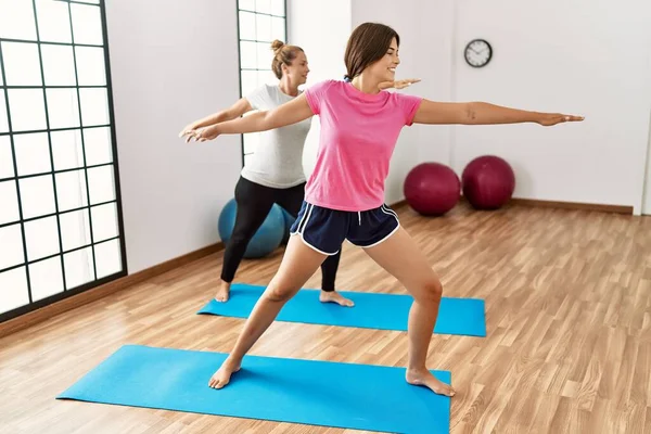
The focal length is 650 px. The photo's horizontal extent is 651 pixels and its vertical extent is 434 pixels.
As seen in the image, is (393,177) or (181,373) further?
(393,177)

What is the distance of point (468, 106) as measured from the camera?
233cm

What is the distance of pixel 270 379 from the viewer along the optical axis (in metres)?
2.71

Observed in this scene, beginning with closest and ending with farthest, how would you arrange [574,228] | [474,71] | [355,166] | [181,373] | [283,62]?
[355,166], [181,373], [283,62], [574,228], [474,71]

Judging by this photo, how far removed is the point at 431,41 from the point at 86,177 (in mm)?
4266

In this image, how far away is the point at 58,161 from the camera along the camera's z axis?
11.7ft

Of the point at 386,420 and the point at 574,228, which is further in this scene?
the point at 574,228

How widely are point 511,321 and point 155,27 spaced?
110 inches

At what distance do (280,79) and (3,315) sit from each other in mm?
1874

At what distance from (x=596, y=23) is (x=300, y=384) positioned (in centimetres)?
509

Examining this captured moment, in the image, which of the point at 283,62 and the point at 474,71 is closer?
the point at 283,62

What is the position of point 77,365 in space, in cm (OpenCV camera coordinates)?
(-112, 67, 291)

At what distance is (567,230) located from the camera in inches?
220

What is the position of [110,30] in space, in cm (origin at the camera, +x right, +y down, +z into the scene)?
(-126, -109, 378)

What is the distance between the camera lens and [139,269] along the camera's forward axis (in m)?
4.16

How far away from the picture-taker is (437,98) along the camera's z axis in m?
6.96

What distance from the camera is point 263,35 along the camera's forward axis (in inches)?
211

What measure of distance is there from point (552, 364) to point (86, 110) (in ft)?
9.30

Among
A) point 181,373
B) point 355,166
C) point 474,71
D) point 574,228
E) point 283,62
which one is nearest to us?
point 355,166

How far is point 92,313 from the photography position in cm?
361

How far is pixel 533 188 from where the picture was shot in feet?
22.1

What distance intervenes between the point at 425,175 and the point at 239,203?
111 inches

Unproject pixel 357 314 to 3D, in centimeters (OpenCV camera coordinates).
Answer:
(17, 53, 353)
